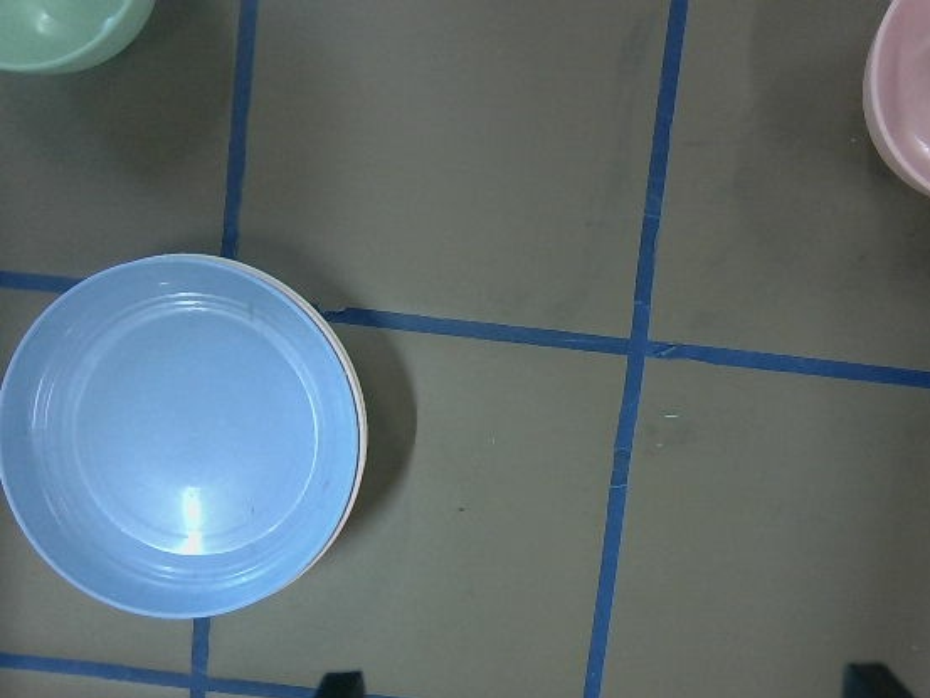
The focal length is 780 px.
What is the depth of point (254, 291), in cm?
44.2
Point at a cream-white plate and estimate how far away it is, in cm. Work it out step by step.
Pixel: (355, 441)
Opposite edges: (15, 518), (346, 353)
Span in the image = sqrt((346 - 15)^2 + (518 - 353)^2) = 370 px
Actual span ≈ 21.1 cm
Distance = focal length * actual span / span in the image = 780 * 21.1 / 370 = 44.5 cm
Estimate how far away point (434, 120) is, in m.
0.455
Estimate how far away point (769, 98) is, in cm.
45.1
